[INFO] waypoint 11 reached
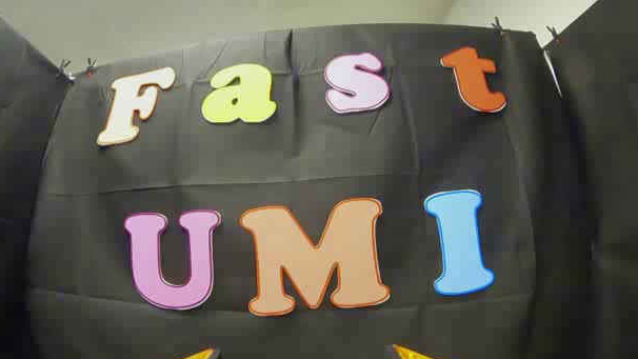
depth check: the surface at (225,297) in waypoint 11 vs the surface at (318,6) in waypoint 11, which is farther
The surface at (318,6) in waypoint 11
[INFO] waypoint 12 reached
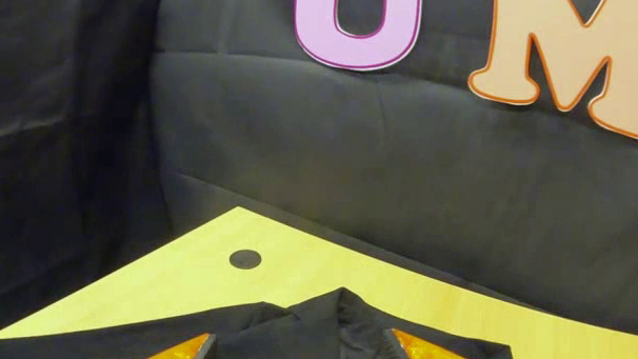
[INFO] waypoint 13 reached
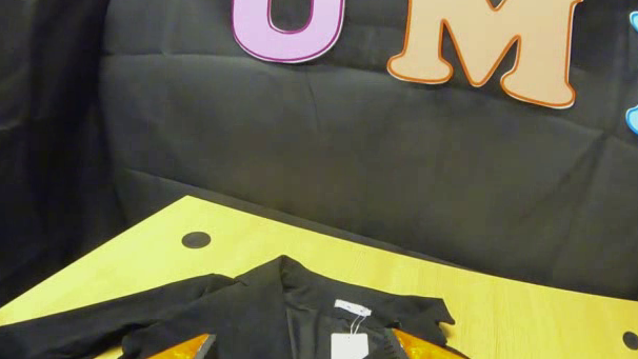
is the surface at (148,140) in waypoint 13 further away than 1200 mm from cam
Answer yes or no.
No
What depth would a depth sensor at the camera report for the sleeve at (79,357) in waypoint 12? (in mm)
283 mm
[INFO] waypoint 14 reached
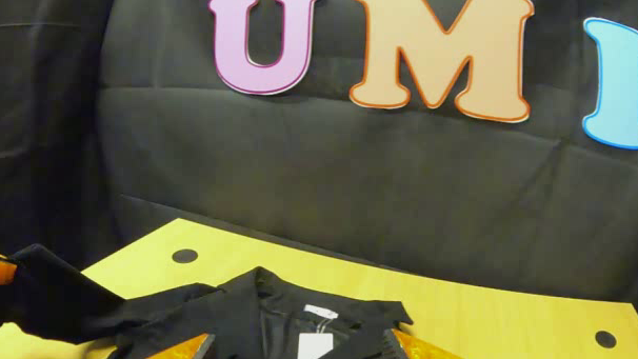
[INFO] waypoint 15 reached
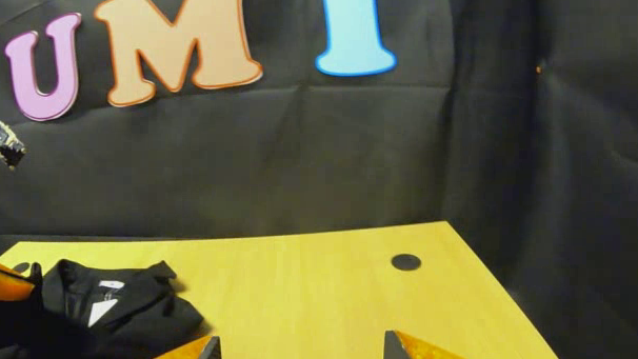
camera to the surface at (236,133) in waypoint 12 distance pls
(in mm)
782 mm
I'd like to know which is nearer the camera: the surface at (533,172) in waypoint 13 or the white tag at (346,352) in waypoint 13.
The white tag at (346,352) in waypoint 13
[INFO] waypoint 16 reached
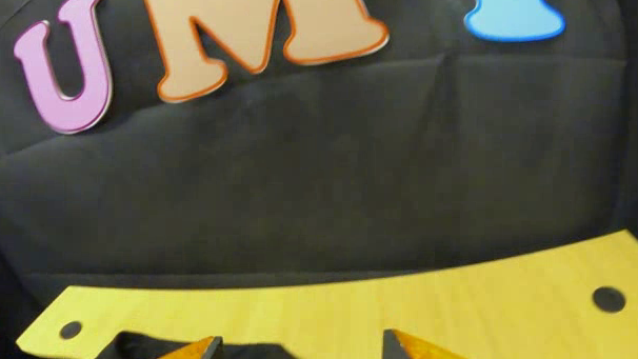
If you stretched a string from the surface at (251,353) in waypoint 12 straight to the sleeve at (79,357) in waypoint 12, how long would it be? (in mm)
216 mm
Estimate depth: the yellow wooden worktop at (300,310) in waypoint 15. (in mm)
460 mm
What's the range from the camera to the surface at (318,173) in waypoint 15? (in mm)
740 mm
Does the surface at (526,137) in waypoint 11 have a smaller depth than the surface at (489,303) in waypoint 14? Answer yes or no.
No
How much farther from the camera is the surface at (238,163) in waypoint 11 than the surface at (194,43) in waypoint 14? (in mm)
152 mm
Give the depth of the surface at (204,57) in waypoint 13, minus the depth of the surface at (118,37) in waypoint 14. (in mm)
-118 mm
